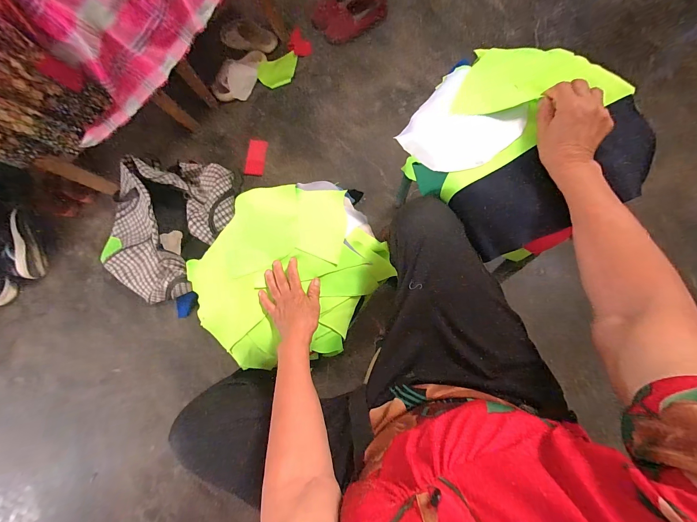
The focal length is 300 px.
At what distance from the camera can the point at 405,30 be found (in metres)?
1.026

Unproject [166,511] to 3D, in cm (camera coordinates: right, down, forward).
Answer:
(-53.6, 73.8, 88.0)

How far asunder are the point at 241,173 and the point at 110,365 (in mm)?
762

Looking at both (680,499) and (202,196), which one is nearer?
(680,499)

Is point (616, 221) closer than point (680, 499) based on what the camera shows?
No

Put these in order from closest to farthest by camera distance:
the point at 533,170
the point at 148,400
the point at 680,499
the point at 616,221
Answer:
the point at 680,499
the point at 616,221
the point at 533,170
the point at 148,400

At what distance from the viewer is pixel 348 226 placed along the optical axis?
22.94 inches

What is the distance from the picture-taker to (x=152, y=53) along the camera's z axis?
0.729 metres

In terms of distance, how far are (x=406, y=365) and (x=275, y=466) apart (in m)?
0.214

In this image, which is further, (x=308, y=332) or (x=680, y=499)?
(x=308, y=332)

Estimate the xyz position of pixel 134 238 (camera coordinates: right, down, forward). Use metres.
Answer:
(-0.698, -0.072, 0.977)

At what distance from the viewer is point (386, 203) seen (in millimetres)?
946

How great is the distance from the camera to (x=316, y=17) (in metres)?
1.037

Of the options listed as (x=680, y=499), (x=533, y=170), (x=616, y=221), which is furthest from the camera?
(x=533, y=170)

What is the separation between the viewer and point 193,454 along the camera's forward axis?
0.473 meters

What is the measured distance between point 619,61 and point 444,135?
39.73 inches

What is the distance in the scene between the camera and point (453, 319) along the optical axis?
43.3 cm

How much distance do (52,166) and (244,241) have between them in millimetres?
669

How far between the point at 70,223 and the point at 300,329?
41.47 inches

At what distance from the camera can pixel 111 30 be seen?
0.651 meters

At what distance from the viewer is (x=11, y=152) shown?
0.716 meters

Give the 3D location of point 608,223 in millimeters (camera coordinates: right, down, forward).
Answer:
(306, -43, 352)

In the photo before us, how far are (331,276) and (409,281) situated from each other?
0.160m
